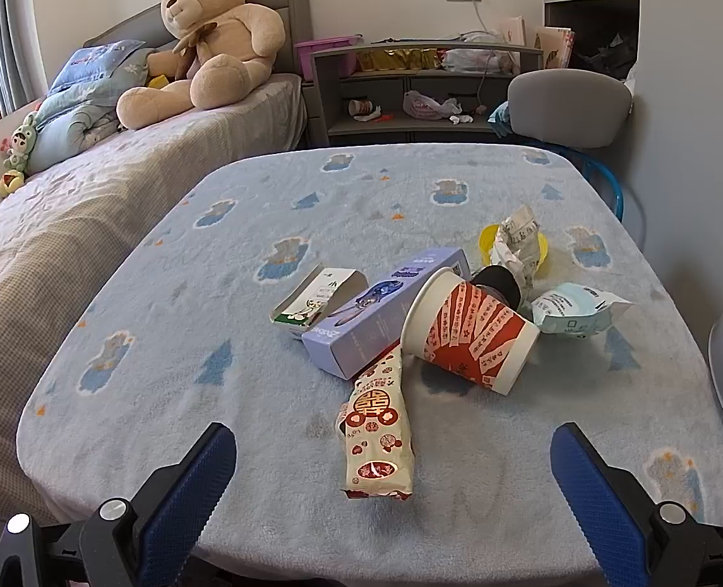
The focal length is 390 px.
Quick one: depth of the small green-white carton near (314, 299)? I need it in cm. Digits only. 32.1
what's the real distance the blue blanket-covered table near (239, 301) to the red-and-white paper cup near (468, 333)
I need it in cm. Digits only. 23.9
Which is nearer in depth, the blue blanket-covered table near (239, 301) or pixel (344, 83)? blue blanket-covered table near (239, 301)
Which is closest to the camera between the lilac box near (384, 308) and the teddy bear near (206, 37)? lilac box
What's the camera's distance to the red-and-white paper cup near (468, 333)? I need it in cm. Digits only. 23.8
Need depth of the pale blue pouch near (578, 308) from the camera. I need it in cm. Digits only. 22.9
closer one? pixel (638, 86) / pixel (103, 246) pixel (103, 246)
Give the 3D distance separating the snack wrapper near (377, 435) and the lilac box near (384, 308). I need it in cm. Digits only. 10.5
